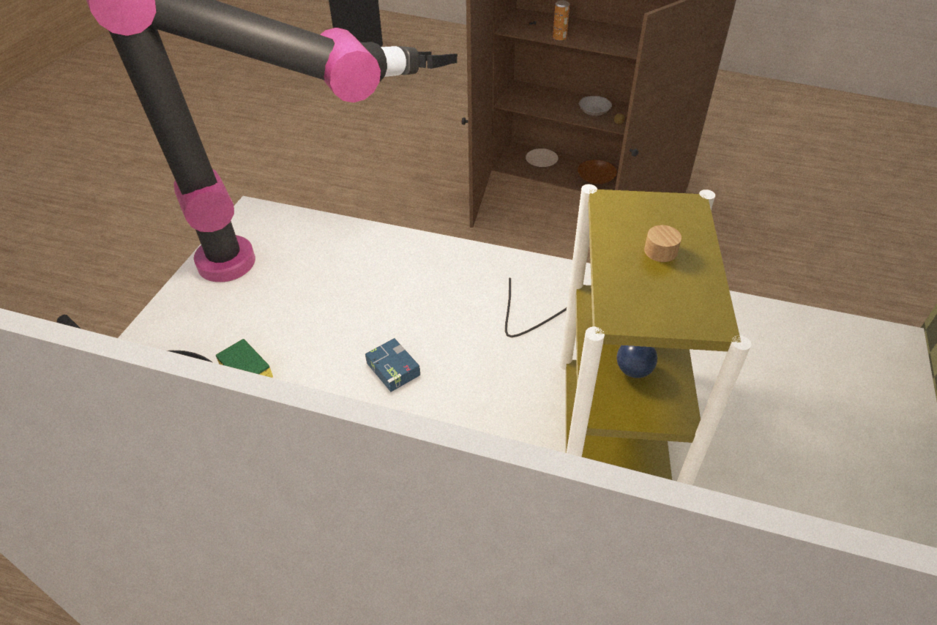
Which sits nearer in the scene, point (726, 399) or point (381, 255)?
point (726, 399)

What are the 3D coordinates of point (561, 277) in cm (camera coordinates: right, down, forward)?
(19.3, -7.2, 146.1)

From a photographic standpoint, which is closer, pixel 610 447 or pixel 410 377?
pixel 610 447

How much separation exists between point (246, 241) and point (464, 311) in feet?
1.645

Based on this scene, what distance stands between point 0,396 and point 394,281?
830mm

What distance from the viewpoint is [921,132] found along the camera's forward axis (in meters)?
3.340

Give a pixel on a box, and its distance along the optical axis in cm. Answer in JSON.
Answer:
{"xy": [392, 364], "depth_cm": 126.7}

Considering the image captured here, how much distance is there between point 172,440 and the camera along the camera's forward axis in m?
0.657

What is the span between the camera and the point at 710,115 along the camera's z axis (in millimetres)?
3466

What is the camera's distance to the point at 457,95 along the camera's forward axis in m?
3.638

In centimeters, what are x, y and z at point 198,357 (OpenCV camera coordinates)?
(-48.8, 8.1, 126.9)

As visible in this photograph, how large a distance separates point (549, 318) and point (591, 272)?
47.9 centimetres

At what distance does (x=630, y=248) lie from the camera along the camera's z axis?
92.0 cm

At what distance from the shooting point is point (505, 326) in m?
1.362

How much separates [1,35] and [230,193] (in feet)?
5.748

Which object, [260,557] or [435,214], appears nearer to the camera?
[260,557]

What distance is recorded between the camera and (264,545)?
0.780 metres

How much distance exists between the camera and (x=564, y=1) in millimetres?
2580
